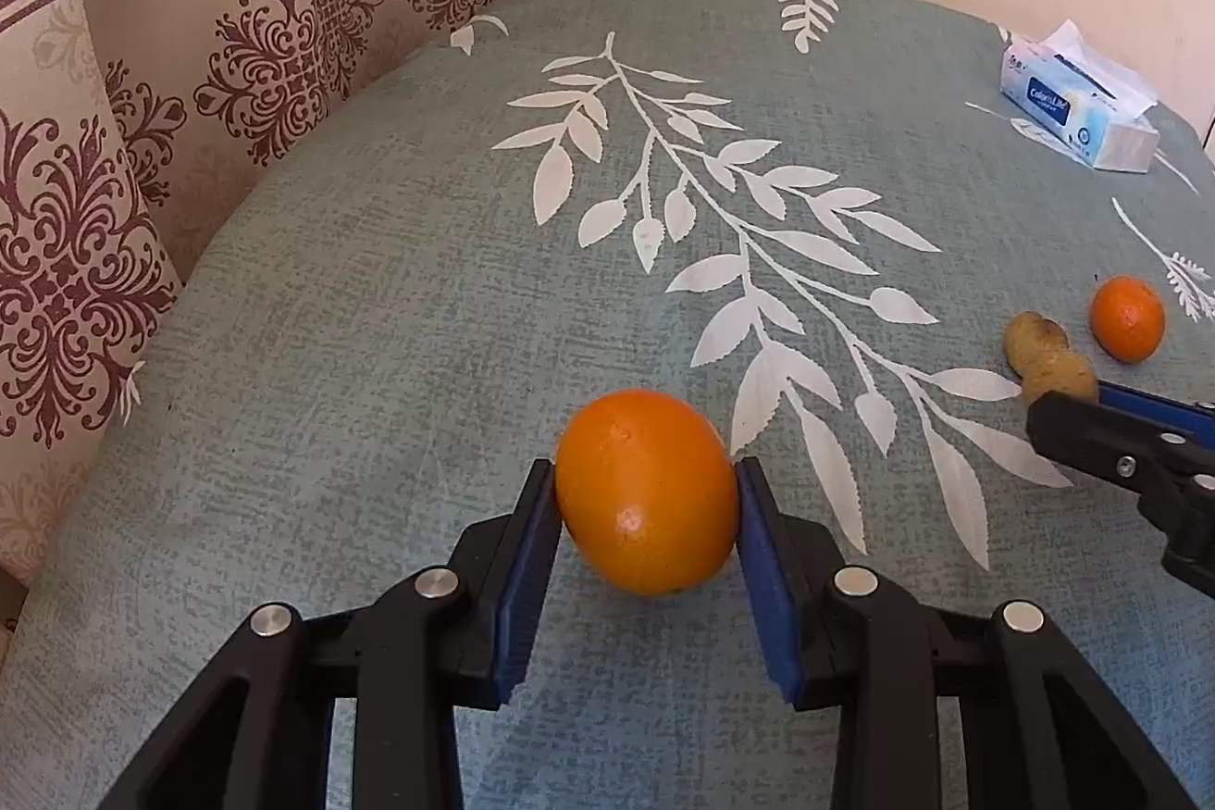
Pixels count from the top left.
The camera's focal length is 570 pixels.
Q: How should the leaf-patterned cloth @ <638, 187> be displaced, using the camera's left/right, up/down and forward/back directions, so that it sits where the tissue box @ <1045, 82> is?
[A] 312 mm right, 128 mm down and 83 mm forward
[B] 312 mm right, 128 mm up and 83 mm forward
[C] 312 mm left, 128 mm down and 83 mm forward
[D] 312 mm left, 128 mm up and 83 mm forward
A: B
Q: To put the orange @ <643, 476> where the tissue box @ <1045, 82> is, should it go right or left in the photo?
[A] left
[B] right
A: B
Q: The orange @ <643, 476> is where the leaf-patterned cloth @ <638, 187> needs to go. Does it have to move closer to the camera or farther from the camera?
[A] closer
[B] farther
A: A
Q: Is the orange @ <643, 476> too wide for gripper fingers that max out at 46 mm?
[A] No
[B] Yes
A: A
